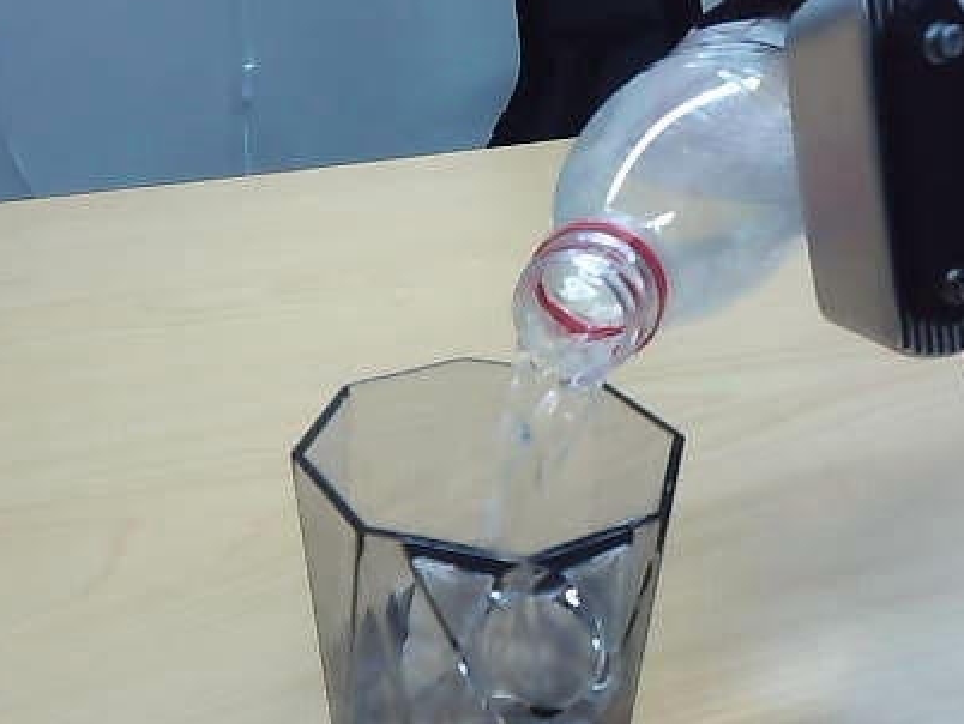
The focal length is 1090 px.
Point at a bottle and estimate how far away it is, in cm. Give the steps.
Location: (675, 188)
Edges: (597, 114), (735, 295)
Apparent size = sqrt((735 - 597)^2 + (295 - 114)^2) = 228 px
Physical size ≈ 5.5 cm
Distance from the camera = focal length * physical size / apparent size = 1090 * 5.5 / 228 = 26.3 cm
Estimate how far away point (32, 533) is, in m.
0.376
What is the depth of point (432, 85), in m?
1.903
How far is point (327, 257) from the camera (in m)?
0.594
